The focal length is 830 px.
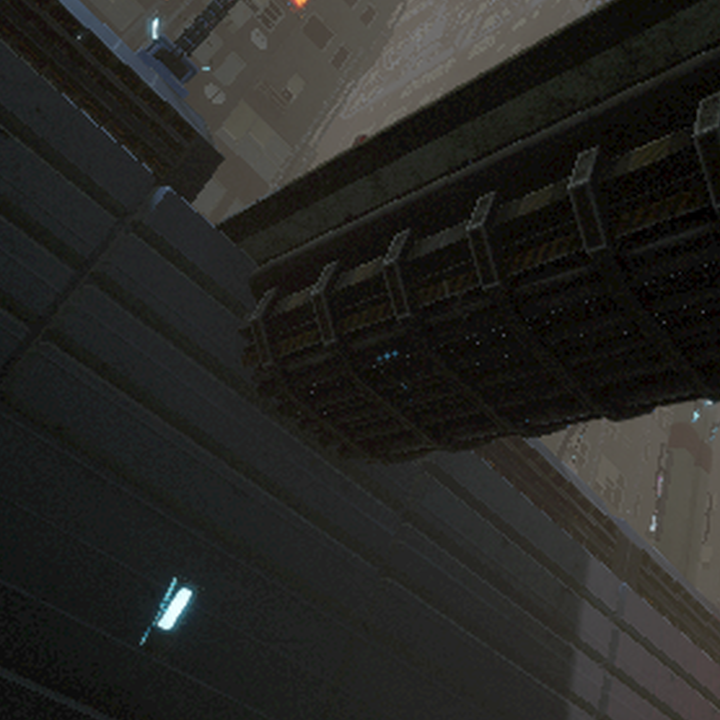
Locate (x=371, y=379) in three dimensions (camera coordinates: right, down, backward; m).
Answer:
(0.21, 0.22, -10.76)

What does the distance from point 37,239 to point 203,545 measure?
4353 mm

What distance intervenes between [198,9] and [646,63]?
20745 mm

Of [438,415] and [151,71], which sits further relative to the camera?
[151,71]

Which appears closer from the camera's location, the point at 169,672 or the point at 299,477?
the point at 169,672

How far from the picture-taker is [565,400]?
379 inches

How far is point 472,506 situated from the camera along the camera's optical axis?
579 inches

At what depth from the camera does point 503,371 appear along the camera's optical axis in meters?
9.49

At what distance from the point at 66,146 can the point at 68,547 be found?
16.1 feet

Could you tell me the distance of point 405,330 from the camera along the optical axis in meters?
9.57

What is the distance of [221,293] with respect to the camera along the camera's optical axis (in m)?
12.2

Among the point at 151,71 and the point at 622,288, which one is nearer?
the point at 622,288

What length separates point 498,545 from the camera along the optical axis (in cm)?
1470

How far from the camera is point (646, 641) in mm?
17060

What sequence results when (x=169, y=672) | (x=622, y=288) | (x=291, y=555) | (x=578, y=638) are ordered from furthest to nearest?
(x=578, y=638) > (x=291, y=555) > (x=169, y=672) > (x=622, y=288)

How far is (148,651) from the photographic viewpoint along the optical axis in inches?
421

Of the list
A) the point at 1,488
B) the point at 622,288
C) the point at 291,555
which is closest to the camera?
the point at 622,288

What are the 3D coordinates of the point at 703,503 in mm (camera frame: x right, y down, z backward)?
(12350, 5136, -28418)

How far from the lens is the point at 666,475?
27843 mm

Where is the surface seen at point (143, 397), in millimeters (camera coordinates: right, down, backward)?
(-2635, 437, -11125)

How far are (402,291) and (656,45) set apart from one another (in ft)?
12.4

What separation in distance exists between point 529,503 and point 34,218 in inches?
379

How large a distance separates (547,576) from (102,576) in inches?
325
